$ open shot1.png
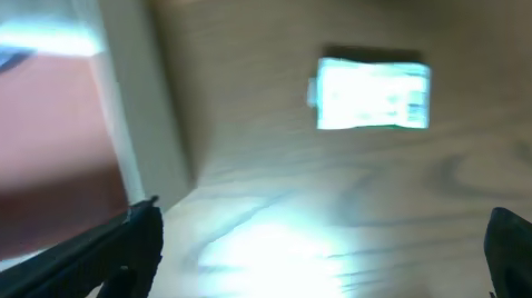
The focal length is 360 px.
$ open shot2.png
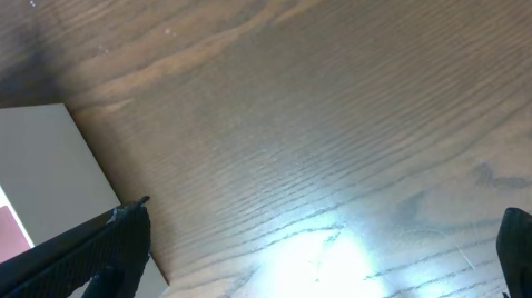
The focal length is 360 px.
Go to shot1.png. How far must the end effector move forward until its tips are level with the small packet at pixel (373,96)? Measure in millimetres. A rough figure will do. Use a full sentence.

The axial distance from the jaws to the small packet at pixel (373,96) is 196 millimeters.

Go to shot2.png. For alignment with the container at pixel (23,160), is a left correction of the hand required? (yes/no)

Yes

